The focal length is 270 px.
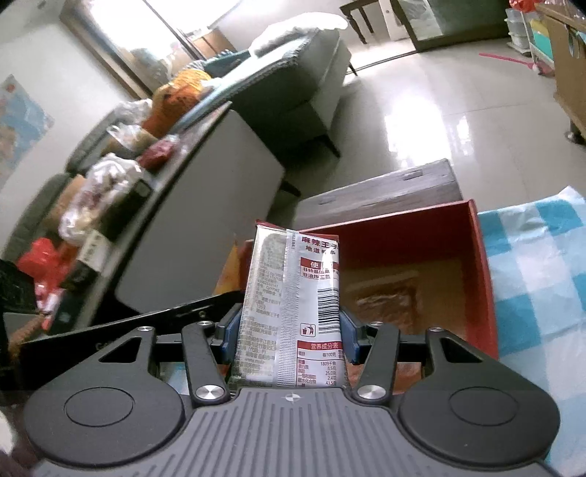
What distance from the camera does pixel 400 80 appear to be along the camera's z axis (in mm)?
1091

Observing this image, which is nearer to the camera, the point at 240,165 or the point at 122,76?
the point at 240,165

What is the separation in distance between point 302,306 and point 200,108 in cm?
100.1

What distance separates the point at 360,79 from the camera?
134.0 cm

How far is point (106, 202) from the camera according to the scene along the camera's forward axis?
53.8cm

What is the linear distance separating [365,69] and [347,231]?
5.354ft

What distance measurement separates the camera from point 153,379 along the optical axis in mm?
56

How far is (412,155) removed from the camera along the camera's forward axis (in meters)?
0.76

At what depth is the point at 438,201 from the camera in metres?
0.32

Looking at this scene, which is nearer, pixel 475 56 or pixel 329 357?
pixel 329 357

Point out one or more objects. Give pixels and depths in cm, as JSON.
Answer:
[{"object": "wider silver snack packet", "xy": [293, 301], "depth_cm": 12.4}]

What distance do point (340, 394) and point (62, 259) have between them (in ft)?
3.14

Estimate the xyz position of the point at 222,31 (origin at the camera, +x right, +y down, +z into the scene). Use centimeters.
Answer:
(-83.2, -257.1, 243.4)

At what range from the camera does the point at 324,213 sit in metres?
0.44

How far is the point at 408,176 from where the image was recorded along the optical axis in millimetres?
376

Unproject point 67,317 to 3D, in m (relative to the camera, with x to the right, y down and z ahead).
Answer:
(-0.462, 0.145, 0.406)

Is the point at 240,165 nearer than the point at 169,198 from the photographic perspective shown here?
No

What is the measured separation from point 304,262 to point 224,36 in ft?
11.64
